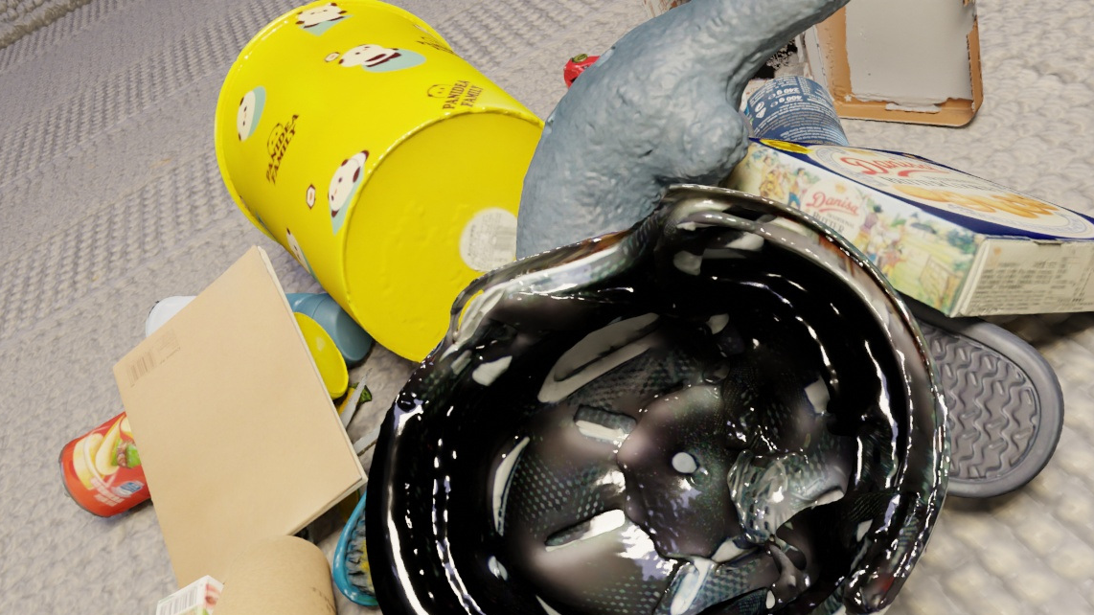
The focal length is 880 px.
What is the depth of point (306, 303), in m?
0.72
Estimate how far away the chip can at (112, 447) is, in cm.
66.5
